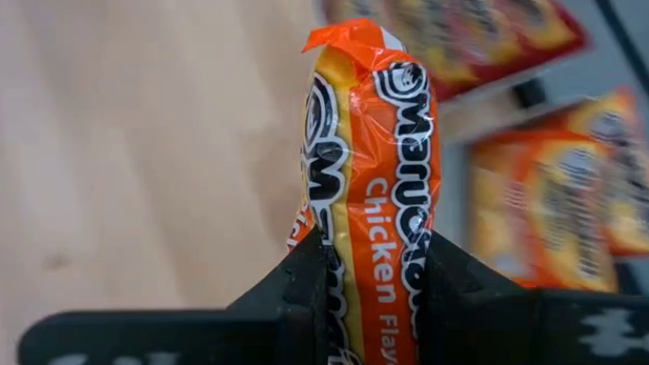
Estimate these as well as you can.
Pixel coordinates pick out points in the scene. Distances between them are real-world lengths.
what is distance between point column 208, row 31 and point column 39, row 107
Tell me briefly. Around 6.6 inches.
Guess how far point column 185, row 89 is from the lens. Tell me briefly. 12.7 inches from the camera.
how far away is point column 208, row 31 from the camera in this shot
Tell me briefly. Approximately 13.1 inches.
